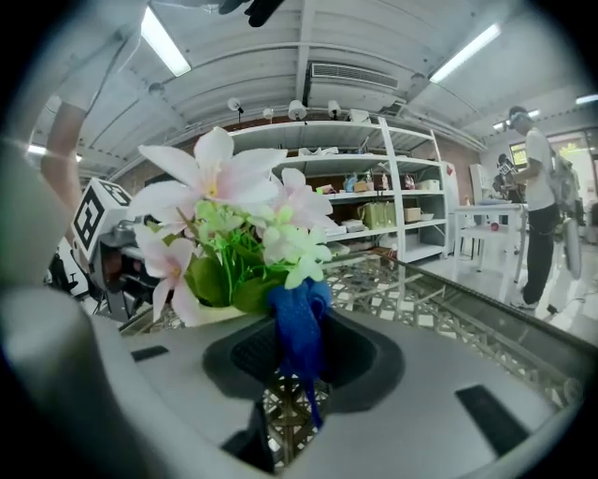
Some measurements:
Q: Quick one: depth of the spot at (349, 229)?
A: About 1.46 meters from the camera.
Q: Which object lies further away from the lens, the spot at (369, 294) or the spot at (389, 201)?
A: The spot at (389, 201) is the more distant one.
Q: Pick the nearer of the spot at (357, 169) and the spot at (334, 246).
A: The spot at (334, 246) is closer.
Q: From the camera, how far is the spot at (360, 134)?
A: 1.51 meters from the camera.
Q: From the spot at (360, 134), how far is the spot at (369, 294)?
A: approx 2.02 meters
